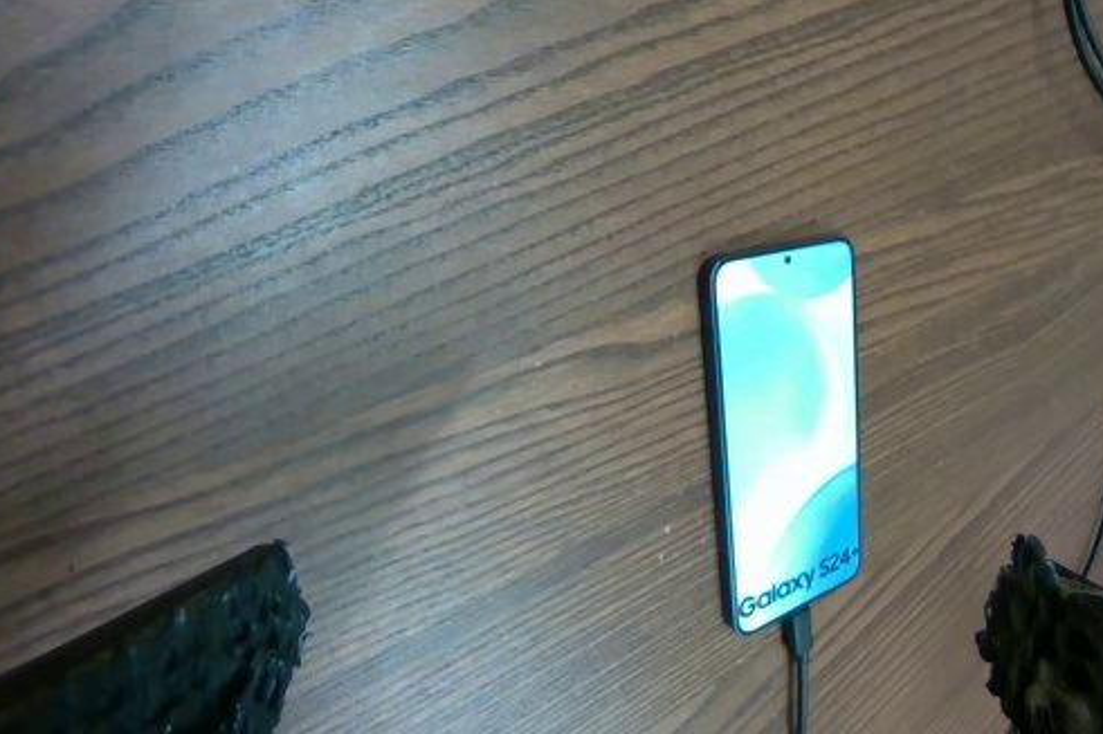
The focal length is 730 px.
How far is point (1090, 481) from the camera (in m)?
0.475
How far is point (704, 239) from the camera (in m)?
0.269
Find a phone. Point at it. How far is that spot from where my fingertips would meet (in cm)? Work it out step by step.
Where the fingertips would meet: pixel (652, 589), depth: about 9.5 cm
Phone: pixel (780, 292), depth: about 28.3 cm
Forward = object depth - fingertip depth = 28.3 - 9.5 = 18.8 cm
Right of the fingertips: about 4.8 cm
Down from the fingertips: about -4.9 cm
Distance = sqrt(forward^2 + right^2 + down^2) = sqrt(18.8^2 + 4.8^2 + (-4.9)^2) = 20.0 cm
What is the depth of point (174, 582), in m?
0.187
